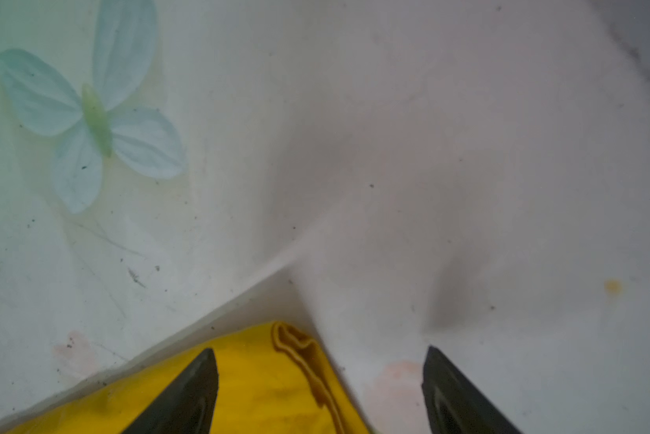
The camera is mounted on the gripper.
quick one: does the yellow cloth at (x=281, y=392) move right or left to get to the printed white butterfly at (x=137, y=132)? Answer: Left.
To get the printed white butterfly at (x=137, y=132) to the yellow cloth at (x=281, y=392), which way does it have to go in the frame: down or up? Answer: Down.
Would the gripper fingertips undershoot the printed white butterfly at (x=137, y=132) given a forward move of 10 cm? Answer: No.
